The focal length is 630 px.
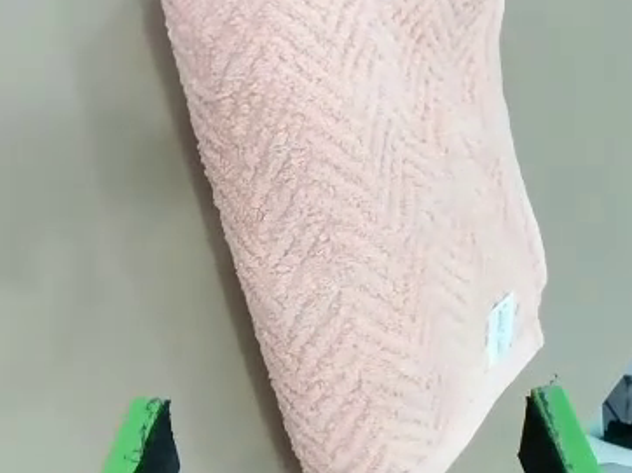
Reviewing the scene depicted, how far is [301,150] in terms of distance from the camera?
0.232 meters

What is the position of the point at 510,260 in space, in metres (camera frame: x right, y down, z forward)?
(0.105, 0.013, 0.331)

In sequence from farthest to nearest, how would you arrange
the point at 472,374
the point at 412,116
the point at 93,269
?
the point at 472,374 > the point at 412,116 > the point at 93,269

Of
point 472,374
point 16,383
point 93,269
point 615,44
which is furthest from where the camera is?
point 615,44

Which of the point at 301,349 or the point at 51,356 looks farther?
the point at 301,349

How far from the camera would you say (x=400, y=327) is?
0.263 metres

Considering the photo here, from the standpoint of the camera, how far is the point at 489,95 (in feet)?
1.055

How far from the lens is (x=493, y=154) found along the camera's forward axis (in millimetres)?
319

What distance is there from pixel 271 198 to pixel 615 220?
450 mm

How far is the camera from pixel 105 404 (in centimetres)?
23.7

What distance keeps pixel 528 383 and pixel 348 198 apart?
282 mm

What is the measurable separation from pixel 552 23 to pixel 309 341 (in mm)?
381

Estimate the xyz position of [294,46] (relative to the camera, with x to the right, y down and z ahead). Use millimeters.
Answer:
(-8, -70, 227)

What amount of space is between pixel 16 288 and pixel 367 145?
145mm

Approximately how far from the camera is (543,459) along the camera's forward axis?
118mm

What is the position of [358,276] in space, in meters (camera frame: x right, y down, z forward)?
(0.017, 0.016, 0.250)

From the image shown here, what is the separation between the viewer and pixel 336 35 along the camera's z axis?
0.777ft

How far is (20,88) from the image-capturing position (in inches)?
8.46

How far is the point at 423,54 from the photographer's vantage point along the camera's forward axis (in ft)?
0.903

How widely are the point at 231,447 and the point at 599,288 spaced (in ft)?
1.306

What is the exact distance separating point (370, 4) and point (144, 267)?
142 mm

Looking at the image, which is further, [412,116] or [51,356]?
[412,116]

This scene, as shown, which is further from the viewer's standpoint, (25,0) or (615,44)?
(615,44)
